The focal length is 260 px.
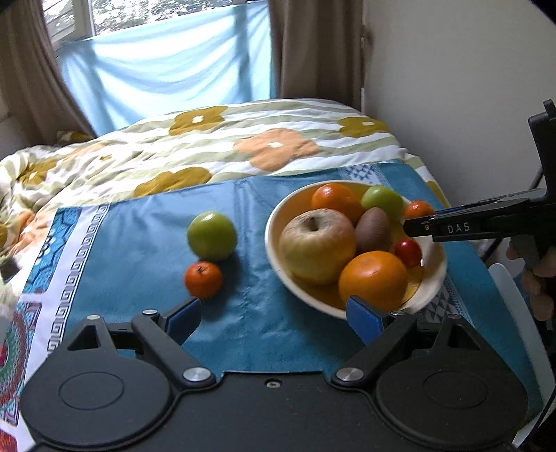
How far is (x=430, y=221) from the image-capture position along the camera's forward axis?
7.18 inches

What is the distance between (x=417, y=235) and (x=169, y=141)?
104.5 cm

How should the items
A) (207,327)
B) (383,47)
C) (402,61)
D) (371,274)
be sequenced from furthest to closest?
(383,47) > (402,61) > (207,327) > (371,274)

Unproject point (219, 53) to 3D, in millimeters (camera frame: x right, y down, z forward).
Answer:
(-322, -1105, 1213)

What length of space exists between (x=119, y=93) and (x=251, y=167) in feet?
3.954

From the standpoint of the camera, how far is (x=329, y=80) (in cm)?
129.0

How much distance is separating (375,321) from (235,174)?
71.7 cm

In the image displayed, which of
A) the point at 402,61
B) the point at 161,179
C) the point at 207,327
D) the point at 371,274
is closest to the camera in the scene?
the point at 371,274

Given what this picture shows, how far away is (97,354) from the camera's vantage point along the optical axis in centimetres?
6.0

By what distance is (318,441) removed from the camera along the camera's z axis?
41mm

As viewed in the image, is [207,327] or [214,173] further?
[214,173]

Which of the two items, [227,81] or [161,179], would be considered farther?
[227,81]

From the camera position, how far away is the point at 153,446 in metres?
0.035

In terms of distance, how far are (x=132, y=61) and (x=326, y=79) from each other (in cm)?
117.7

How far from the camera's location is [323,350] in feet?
0.705

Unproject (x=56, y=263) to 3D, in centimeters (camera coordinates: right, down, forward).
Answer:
(-33.5, 3.5, 29.6)

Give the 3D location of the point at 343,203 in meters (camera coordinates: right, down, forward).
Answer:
(0.076, -0.041, 0.275)

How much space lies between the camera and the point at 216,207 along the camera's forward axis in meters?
0.362

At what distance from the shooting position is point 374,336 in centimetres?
10.8

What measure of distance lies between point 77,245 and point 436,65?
1.214m

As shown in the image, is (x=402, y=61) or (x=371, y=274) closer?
(x=371, y=274)

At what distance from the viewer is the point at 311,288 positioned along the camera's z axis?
0.770ft

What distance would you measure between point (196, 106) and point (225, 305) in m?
1.532
